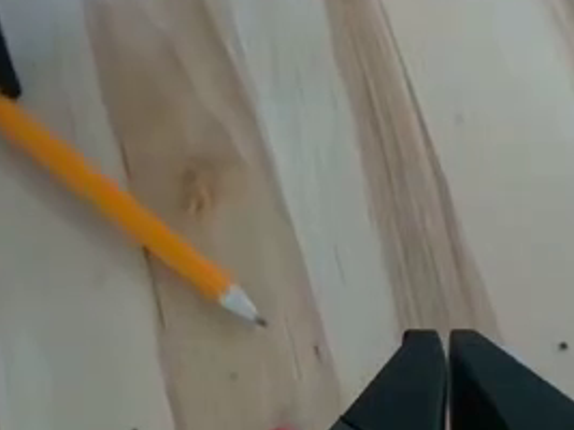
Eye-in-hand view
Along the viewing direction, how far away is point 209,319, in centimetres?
19.2 centimetres
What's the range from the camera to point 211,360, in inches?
7.4 inches
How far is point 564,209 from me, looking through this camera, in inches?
7.3 inches
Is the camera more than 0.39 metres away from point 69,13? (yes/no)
no
